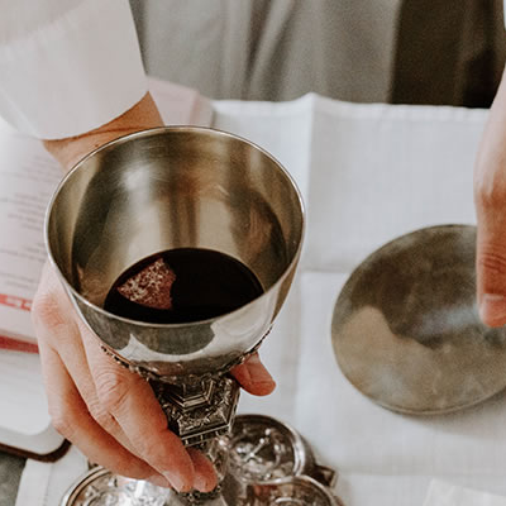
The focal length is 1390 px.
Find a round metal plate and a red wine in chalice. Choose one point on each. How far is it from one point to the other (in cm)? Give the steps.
Round metal plate: pixel (430, 324), depth ≈ 91.5 cm
Red wine in chalice: pixel (182, 287), depth ≈ 70.0 cm
Offset in the image plane ≈ 14.5 cm
Depth offset = 91.5 − 70.0 = 21.5 cm
Total distance = √(offset in the image plane² + depth offset²) = √(14.5² + 21.5²) = 25.9 cm
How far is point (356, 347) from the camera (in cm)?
91.0
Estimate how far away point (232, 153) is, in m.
0.702
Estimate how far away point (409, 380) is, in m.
0.894
